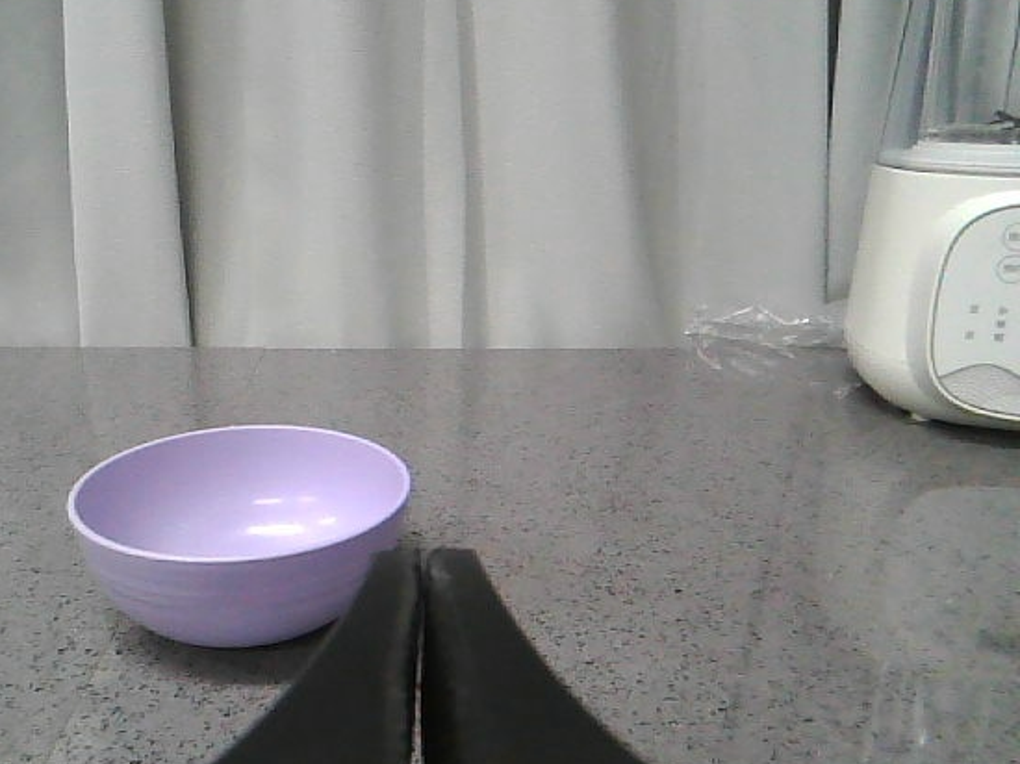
In reality, the small lavender plastic bowl @ [230, 536] is eleven centimetres wide.
The camera sees the small lavender plastic bowl @ [230, 536] at a depth of forty-one centimetres.
